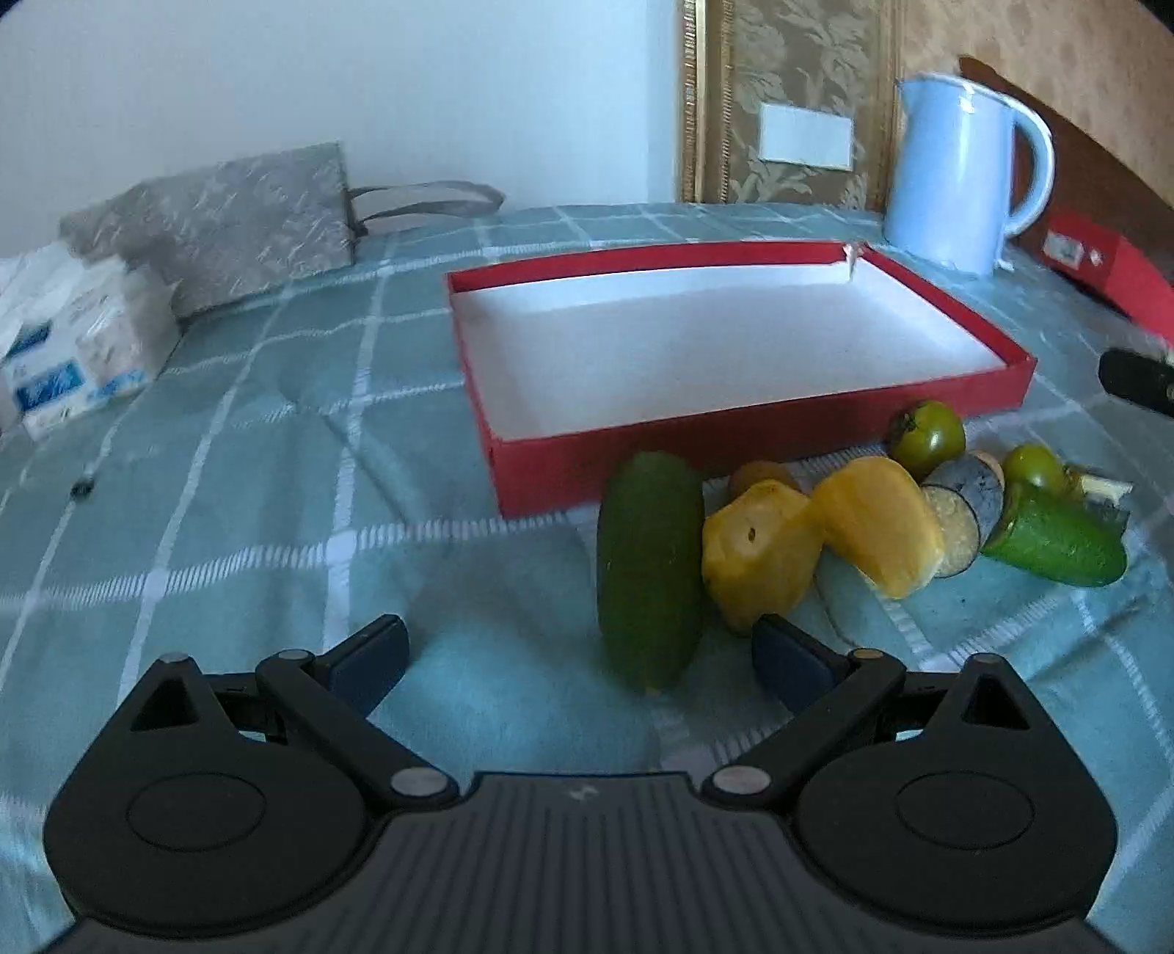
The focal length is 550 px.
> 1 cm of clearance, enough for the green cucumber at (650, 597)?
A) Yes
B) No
B
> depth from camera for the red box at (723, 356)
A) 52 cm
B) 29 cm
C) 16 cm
B
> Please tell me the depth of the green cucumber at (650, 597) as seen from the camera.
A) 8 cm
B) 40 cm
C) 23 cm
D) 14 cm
D
